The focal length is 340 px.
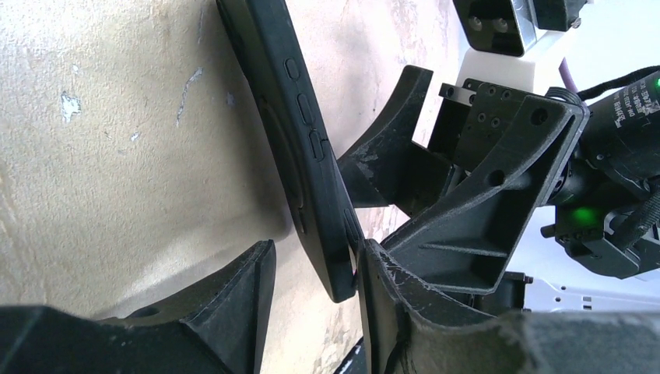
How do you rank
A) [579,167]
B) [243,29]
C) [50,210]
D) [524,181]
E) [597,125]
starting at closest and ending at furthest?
[50,210] < [243,29] < [524,181] < [597,125] < [579,167]

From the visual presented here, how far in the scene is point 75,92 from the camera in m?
0.11

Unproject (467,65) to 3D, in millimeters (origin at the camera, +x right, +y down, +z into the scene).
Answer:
(86, -81, 216)

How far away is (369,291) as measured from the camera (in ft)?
0.38

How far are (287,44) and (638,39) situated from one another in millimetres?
706

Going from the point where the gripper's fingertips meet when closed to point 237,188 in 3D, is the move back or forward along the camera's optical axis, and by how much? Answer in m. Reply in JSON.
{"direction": "forward", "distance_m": 0.030}

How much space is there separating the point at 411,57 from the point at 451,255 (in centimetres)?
31.2

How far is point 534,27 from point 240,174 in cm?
17.4

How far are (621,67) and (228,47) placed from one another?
0.70 meters

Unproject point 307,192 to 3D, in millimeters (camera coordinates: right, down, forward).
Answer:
(-12, 1, 142)

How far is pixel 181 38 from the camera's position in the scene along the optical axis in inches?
5.60

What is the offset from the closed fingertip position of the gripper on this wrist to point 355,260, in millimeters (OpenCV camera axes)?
(17, 8, 9)

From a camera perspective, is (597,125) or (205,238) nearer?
(205,238)

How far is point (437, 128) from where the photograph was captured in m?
0.23

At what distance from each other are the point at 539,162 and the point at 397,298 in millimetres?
116

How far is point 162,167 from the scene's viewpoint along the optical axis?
140mm

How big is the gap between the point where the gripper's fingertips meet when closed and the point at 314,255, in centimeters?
1.9

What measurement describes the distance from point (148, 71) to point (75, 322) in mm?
120

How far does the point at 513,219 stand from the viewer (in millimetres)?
166

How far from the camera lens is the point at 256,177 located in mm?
190

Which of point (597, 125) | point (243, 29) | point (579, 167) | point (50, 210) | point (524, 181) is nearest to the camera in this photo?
point (50, 210)

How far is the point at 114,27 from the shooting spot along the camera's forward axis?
0.390 feet

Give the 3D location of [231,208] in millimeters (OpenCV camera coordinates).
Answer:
(-54, 9, 176)

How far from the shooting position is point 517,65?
0.18m

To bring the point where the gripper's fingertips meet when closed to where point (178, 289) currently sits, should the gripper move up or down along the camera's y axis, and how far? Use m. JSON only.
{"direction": "down", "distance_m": 0.020}

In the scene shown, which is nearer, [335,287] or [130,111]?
[130,111]

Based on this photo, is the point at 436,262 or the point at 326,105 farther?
the point at 326,105
